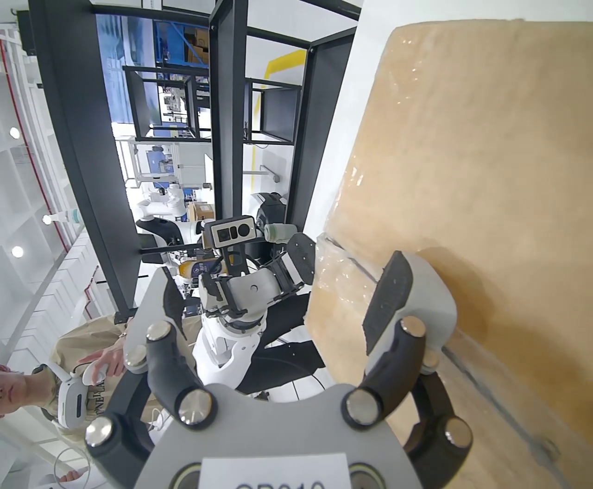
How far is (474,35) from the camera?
0.074m

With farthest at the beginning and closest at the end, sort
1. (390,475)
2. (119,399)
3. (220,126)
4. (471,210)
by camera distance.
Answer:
1. (220,126)
2. (471,210)
3. (119,399)
4. (390,475)

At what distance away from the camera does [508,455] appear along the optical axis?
8.0cm

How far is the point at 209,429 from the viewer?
0.052 m

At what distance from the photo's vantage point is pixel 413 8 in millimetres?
241

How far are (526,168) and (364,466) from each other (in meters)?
0.100

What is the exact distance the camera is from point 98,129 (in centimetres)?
51.1

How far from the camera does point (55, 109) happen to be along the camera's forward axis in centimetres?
35.1

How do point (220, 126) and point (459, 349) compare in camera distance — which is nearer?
point (459, 349)

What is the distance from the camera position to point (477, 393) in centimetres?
9.1

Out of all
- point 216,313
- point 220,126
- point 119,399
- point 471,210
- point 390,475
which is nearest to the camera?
point 390,475

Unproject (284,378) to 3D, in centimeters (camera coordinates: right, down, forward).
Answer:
(-1.6, 53.6, 87.0)

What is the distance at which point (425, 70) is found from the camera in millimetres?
93

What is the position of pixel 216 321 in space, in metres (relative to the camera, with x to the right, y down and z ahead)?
(-0.107, 0.118, 0.332)

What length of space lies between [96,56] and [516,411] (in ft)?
2.901

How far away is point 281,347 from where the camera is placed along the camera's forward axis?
2.978 ft

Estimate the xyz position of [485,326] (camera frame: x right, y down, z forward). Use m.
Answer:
(0.081, 0.035, 0.087)

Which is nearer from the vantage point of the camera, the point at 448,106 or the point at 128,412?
the point at 128,412

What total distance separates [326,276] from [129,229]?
73.9 cm

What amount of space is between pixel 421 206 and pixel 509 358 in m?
0.070

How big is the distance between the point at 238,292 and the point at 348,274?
140 mm

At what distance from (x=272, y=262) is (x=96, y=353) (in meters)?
0.884

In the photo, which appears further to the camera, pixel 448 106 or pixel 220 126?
pixel 220 126
